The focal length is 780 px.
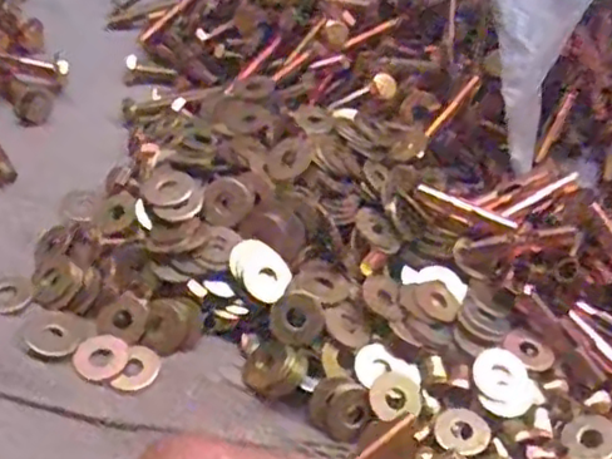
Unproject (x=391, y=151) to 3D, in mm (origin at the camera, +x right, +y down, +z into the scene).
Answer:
(40, -36, 359)

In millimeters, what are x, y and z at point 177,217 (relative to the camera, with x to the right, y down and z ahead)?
(-54, -5, 326)

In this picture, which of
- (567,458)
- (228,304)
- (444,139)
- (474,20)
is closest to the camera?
(567,458)

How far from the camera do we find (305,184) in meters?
0.335

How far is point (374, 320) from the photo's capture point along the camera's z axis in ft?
1.024

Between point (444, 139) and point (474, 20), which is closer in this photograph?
point (444, 139)

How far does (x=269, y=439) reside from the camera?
291 millimetres

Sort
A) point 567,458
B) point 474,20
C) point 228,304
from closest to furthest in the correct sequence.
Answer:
point 567,458, point 228,304, point 474,20

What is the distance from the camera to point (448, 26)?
0.409 m

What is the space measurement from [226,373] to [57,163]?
146 mm

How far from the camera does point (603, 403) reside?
30.4cm

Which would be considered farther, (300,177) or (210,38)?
(210,38)

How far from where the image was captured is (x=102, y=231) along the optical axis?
334 mm

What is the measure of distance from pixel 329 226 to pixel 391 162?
4.9 centimetres

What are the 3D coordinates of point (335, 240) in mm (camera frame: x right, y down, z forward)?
(13, 5, 328)

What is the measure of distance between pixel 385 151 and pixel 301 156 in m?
0.042

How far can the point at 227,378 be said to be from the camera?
305 mm

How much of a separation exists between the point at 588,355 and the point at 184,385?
0.161 m

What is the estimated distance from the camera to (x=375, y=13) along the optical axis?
413mm

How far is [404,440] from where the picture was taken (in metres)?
0.294

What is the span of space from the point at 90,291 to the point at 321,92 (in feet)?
0.485

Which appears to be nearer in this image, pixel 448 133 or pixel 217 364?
pixel 217 364

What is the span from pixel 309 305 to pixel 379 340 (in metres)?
0.032
